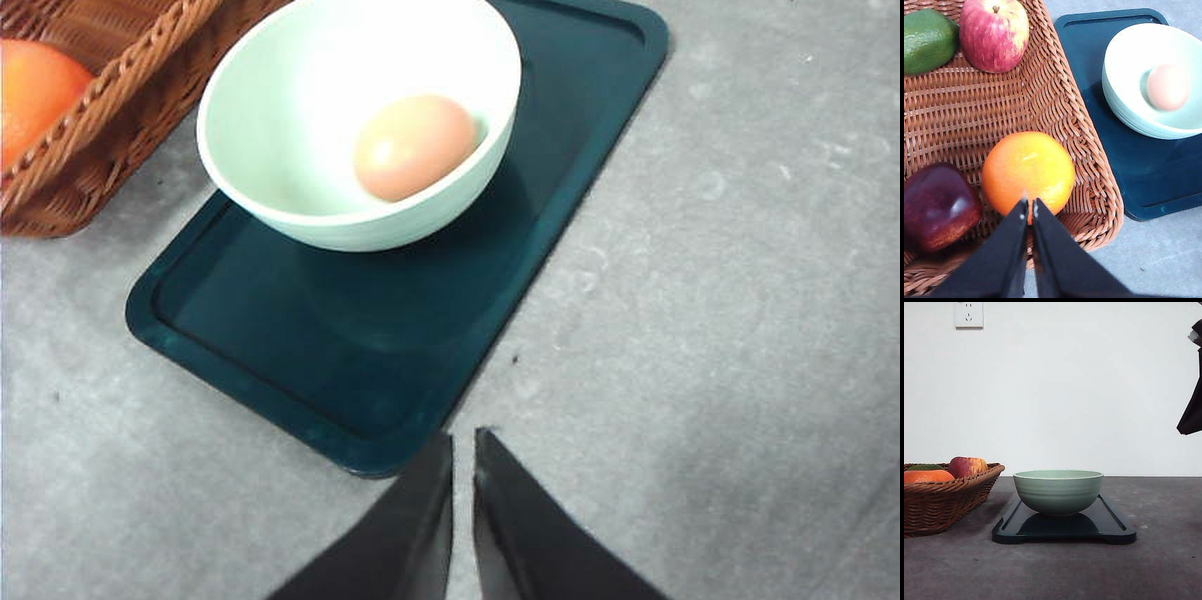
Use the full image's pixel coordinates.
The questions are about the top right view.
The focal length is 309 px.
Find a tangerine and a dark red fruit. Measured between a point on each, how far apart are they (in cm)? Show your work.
Tangerine: at (1029, 171), depth: about 23.8 cm
Dark red fruit: at (935, 206), depth: about 21.8 cm
Difference across the image: about 6.9 cm
Depth difference = 23.8 - 21.8 = 2.0 cm
Distance = sqrt(difference across the image^2 + depth difference^2) = sqrt(6.9^2 + 2.0^2) = 7.2 cm
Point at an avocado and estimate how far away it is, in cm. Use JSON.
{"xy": [918, 40], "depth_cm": 29.0}
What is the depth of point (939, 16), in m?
0.307
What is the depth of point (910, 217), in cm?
21.7
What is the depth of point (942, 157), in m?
0.295
